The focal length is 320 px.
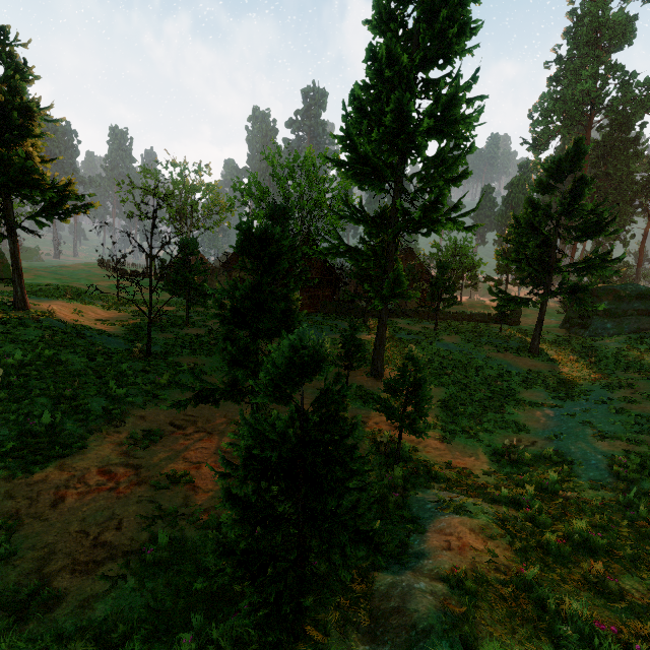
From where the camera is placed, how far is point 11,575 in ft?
14.9

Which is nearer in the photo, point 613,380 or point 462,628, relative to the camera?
point 462,628

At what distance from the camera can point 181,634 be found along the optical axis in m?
3.71

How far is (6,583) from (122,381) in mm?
8044

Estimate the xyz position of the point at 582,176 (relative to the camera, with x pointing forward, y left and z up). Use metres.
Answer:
(21.61, -17.12, 9.89)

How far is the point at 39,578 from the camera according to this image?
4.56m

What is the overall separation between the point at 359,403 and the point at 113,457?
9.70 metres

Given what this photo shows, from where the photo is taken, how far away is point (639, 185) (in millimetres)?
52344

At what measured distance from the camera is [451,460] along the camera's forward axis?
10.9 m

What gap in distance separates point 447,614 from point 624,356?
25.9 meters

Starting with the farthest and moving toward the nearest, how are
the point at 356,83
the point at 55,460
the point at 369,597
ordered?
1. the point at 356,83
2. the point at 55,460
3. the point at 369,597

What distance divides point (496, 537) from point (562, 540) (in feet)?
5.11

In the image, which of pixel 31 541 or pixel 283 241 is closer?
pixel 31 541

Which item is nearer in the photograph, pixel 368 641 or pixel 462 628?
pixel 462 628

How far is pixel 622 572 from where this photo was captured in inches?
213

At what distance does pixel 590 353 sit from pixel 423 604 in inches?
960

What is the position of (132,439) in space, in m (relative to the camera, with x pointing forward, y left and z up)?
(8.90, 5.27, -3.13)

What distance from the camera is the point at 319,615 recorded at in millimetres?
4172

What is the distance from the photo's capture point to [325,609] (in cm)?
430

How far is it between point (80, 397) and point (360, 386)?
11852mm

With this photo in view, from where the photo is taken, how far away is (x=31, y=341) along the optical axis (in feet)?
39.6

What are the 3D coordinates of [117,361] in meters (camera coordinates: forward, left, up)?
(13.34, 8.52, -1.48)

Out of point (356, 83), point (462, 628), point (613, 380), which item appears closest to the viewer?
point (462, 628)
